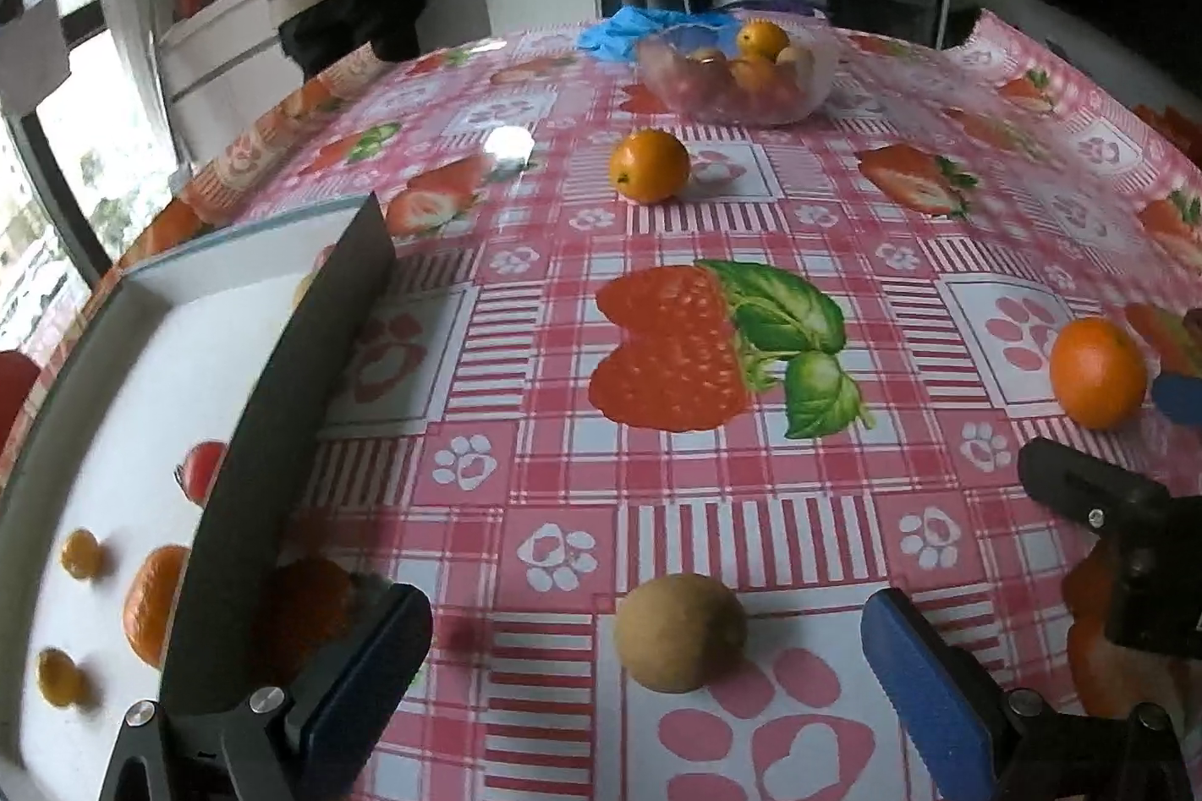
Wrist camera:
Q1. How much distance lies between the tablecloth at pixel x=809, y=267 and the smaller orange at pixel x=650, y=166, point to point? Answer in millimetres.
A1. 76 millimetres

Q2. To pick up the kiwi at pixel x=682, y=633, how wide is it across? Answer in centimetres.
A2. 2.6 centimetres

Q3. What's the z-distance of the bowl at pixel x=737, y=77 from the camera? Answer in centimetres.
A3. 22.4 centimetres

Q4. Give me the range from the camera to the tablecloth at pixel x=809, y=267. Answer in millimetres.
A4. 184 millimetres

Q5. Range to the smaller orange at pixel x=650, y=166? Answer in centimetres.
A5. 19.2 centimetres

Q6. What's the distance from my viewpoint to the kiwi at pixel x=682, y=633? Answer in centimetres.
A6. 9.2 centimetres

